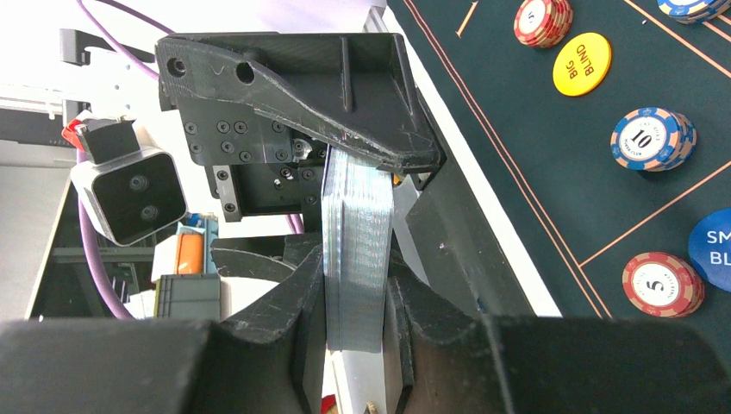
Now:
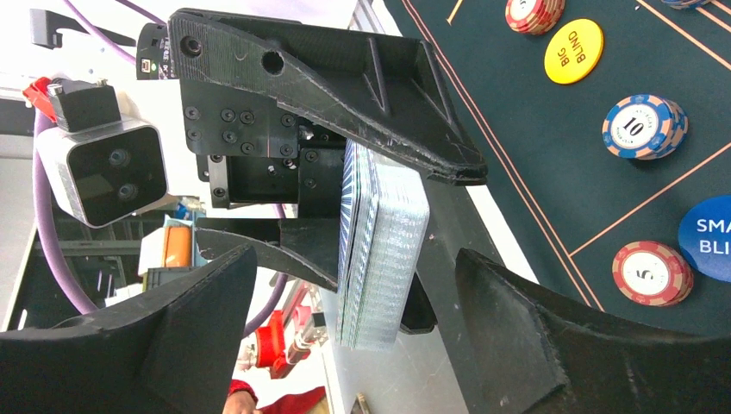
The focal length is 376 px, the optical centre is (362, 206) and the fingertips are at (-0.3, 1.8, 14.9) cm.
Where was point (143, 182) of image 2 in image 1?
[162, 203]
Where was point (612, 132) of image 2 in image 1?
[620, 144]
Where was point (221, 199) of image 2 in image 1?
[233, 214]
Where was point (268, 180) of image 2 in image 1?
[276, 193]
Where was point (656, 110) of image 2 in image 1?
[664, 123]
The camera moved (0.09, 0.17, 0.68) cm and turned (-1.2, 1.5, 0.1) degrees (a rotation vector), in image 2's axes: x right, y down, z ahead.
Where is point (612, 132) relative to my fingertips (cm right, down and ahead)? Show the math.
In image 1: (620, 144)
Lens distortion: small
Corrected for the turn = (620, 144) rotated by (1.2, -1.5, -0.1) degrees = (607, 137)
Parallax in x = 607 - 612 = -5 px, too small to triangulate
Depth by eye ≈ 24.7 cm
Right of the camera ≈ 16.6 cm
Down from the camera ≈ -4.9 cm
From the fingertips = (right, down, depth) - fingertips = (16.6, -4.9, 24.7) - (-0.3, 1.8, 14.9) = (16.9, -6.7, 9.8) cm
If I closed now, would that point be between the fingertips? no
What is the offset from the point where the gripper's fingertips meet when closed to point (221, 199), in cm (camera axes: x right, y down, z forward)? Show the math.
In image 1: (233, 214)
Lens distortion: small
Corrected for the turn = (233, 214) rotated by (1.2, -1.5, -0.1) degrees = (222, 206)
Parallax in y = 206 - 199 = 7 px, too small to triangulate
Depth by eye ≈ 19.5 cm
Right of the camera = (x - centre x) × depth / focal length = (221 - 362) × 19.5 / 376 = -7.3 cm
Down from the camera = (y - centre y) × depth / focal length = (199 - 206) × 19.5 / 376 = -0.4 cm
From the fingertips = (right, down, depth) - fingertips = (-7.3, -0.4, 19.5) - (-0.3, 1.8, 14.9) = (-7.0, -2.2, 4.6) cm
If I closed now, would that point be between the fingertips? no
